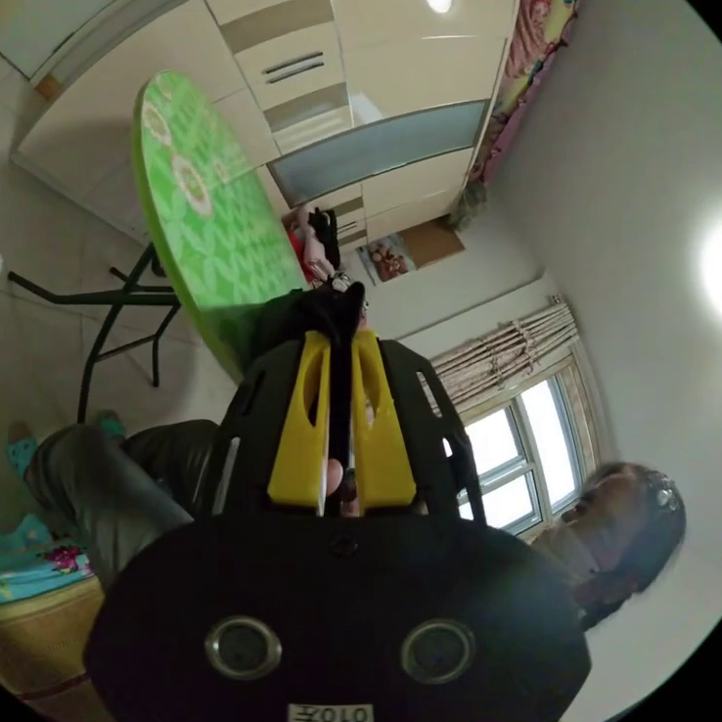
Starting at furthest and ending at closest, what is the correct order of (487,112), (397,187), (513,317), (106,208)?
1. (513,317)
2. (397,187)
3. (487,112)
4. (106,208)

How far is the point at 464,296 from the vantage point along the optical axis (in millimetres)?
2501

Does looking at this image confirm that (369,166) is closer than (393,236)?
Yes

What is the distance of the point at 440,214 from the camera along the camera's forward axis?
2.337 meters

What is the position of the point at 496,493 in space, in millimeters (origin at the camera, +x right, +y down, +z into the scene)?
(1467, 1426, 2613)

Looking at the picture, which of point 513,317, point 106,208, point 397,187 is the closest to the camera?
point 106,208

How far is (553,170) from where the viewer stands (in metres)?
1.469

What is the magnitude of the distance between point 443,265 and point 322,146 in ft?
5.712

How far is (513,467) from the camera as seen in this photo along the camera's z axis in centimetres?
262.6

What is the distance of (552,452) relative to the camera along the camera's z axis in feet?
8.612

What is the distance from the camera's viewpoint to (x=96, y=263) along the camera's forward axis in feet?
2.675

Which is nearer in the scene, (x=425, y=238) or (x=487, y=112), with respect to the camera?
(x=487, y=112)

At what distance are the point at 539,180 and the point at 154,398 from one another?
2999mm

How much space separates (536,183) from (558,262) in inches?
28.96

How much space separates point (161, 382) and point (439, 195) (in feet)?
7.760

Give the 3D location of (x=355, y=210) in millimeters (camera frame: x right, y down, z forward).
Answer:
(-20, -1074, 1798)

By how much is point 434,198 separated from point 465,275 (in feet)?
2.711

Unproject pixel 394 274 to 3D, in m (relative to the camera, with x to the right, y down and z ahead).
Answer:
(0.334, -0.820, 2.551)

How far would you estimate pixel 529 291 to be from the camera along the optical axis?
240.6 centimetres

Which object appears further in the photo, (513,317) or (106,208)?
(513,317)

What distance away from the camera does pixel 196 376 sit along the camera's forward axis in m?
1.442

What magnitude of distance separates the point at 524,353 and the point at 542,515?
186.2 cm

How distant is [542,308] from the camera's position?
2.357 metres
